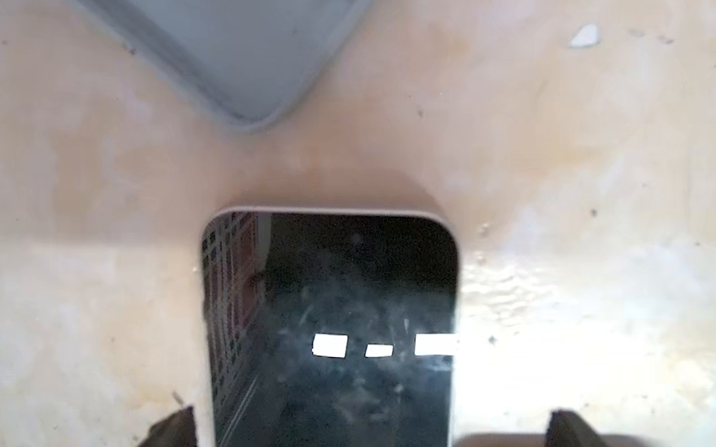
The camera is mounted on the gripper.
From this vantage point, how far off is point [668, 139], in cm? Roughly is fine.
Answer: ~12 cm
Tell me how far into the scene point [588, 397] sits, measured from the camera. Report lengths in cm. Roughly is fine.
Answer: ~14 cm
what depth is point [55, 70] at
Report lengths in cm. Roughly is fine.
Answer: ~12 cm
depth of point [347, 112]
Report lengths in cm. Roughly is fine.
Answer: ~12 cm
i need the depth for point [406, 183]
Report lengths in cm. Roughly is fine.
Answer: ~13 cm
